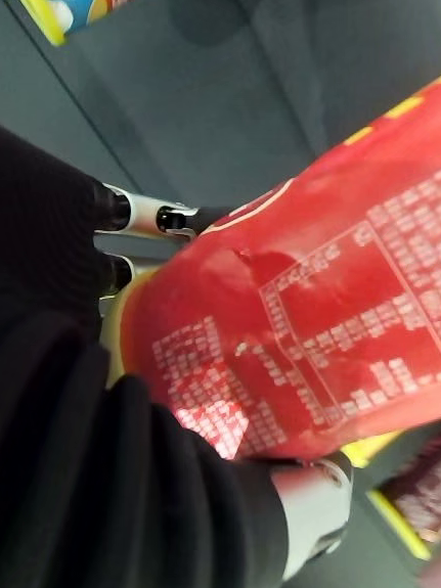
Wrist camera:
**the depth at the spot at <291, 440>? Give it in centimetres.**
about 8.1 cm

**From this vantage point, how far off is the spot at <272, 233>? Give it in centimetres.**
about 8.2 cm

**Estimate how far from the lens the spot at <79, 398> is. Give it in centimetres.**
about 5.2 cm

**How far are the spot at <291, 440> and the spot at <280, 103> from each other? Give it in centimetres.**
about 44.1 cm

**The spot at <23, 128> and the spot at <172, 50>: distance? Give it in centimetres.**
about 19.1 cm

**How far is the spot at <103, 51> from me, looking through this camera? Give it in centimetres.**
about 37.2 cm

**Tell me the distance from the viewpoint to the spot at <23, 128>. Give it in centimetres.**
about 37.2 cm

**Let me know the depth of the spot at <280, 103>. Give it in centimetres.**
about 41.6 cm

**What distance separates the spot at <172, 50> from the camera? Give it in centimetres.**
about 38.4 cm

